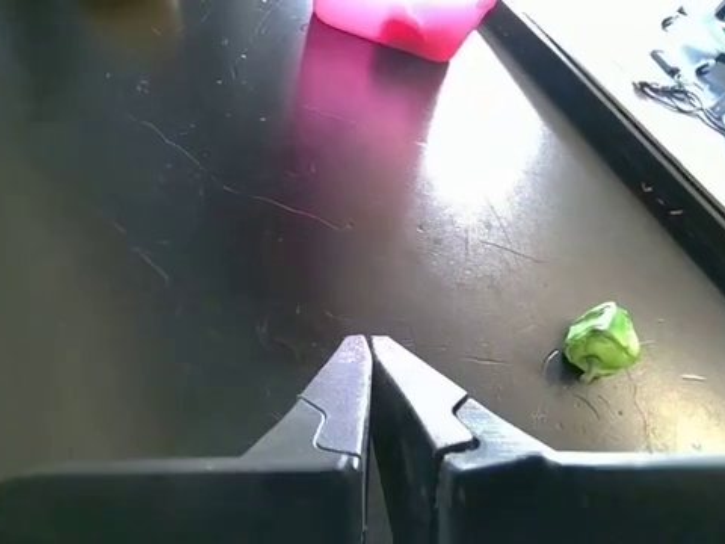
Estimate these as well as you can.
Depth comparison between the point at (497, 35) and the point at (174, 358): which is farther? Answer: The point at (497, 35).
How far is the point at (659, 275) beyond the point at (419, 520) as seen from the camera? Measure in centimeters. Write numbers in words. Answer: Twenty-four centimetres.
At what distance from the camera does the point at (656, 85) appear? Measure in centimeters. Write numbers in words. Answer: Two hundred fifty-eight centimetres.
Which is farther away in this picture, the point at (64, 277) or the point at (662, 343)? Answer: The point at (662, 343).
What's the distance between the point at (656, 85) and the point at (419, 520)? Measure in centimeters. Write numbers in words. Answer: Three hundred seven centimetres.
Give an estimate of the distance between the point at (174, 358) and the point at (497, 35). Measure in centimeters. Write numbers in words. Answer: Thirty-nine centimetres.
